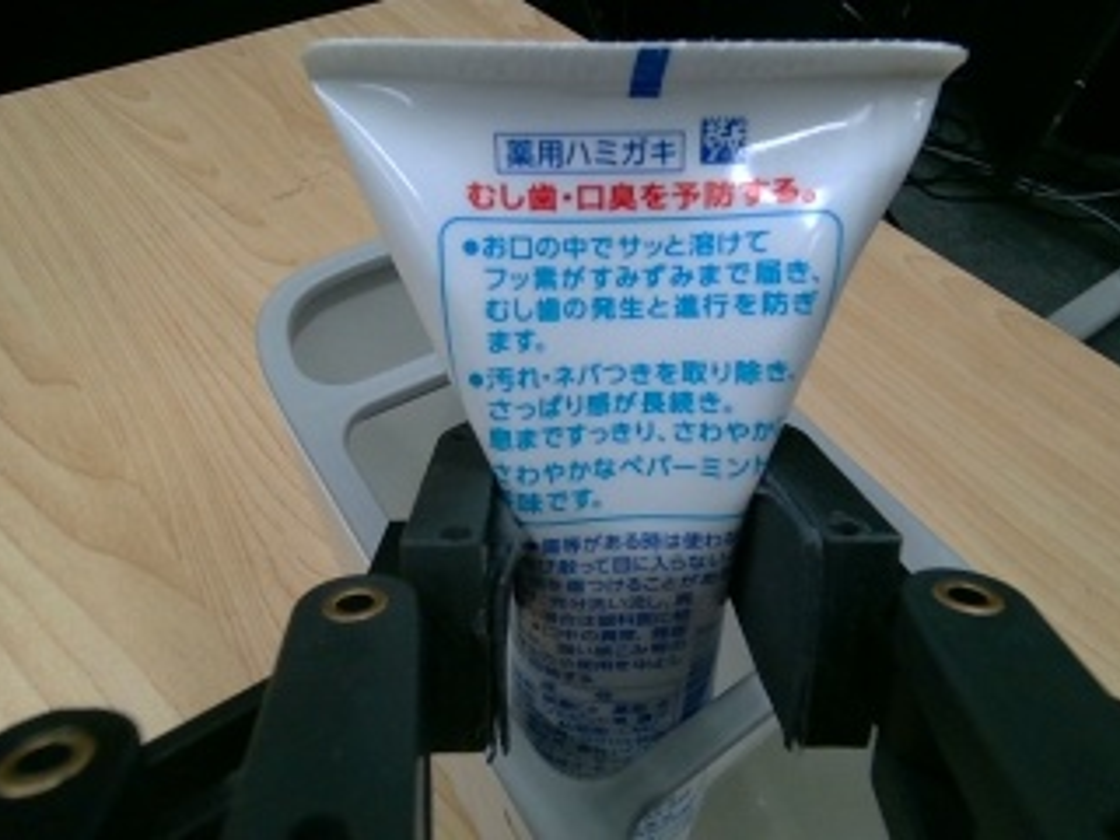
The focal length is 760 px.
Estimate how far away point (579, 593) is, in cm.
8.6
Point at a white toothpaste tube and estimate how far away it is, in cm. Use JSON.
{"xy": [631, 194], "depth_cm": 7.2}
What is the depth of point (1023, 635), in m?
0.064
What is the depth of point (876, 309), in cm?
33.1
